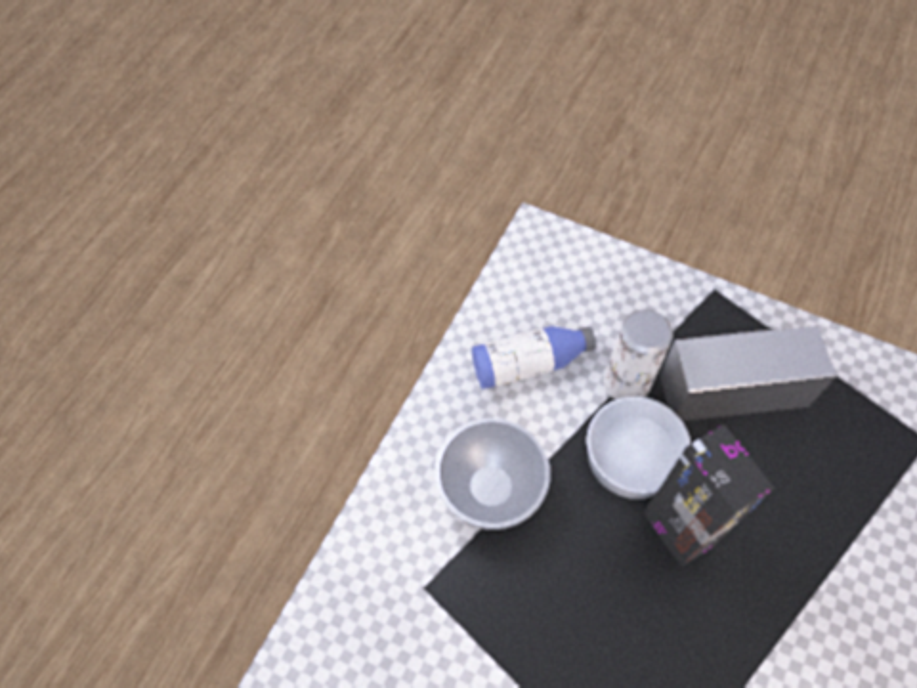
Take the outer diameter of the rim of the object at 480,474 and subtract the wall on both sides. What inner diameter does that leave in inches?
4.4
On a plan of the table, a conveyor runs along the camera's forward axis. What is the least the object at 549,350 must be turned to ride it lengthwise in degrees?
76
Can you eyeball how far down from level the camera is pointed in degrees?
62
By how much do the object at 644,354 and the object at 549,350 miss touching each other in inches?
0.9
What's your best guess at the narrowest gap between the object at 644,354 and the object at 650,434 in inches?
0.3
